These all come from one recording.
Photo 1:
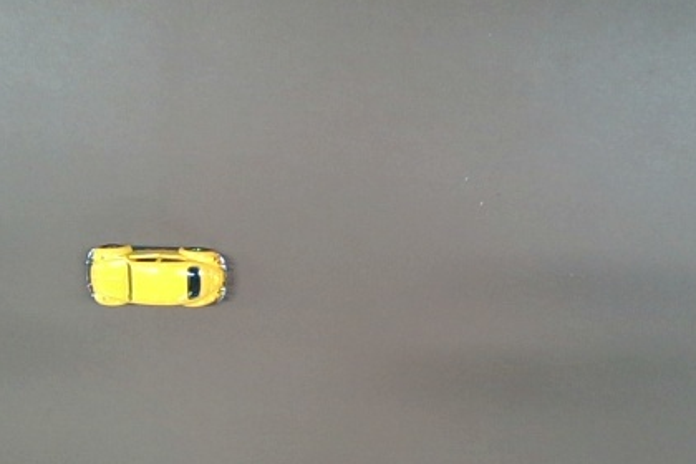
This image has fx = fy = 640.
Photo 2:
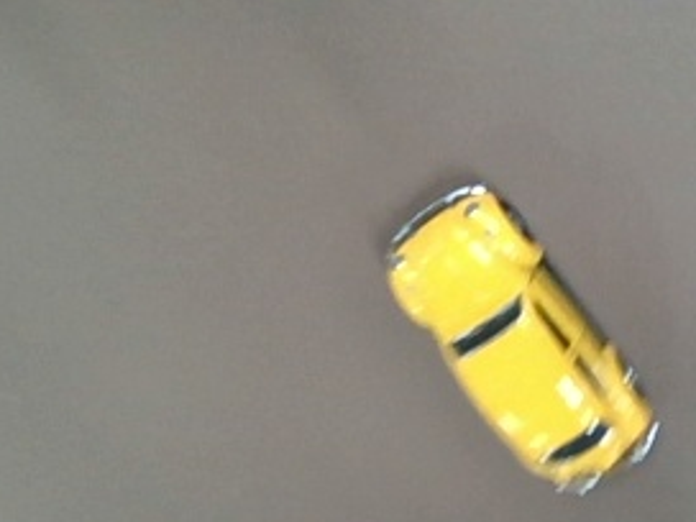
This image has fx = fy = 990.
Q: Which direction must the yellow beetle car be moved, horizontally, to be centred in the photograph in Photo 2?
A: left
